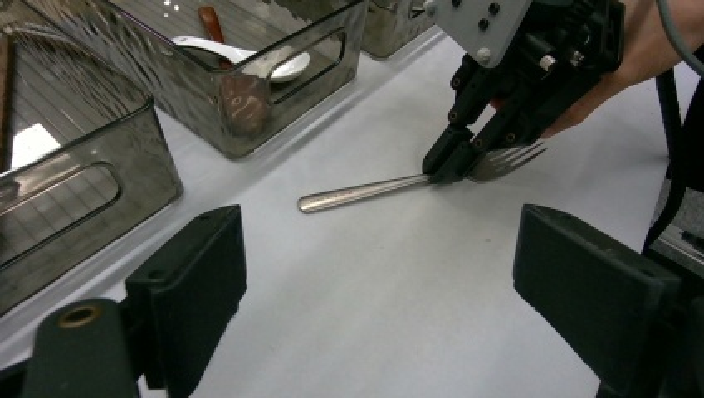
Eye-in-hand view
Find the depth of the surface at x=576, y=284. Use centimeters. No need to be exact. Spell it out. seven centimetres
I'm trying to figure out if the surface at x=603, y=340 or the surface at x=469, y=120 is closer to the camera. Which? the surface at x=603, y=340
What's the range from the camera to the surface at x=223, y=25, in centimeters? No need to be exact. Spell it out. thirty-five centimetres
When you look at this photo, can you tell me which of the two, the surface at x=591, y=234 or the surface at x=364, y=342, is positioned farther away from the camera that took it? the surface at x=364, y=342
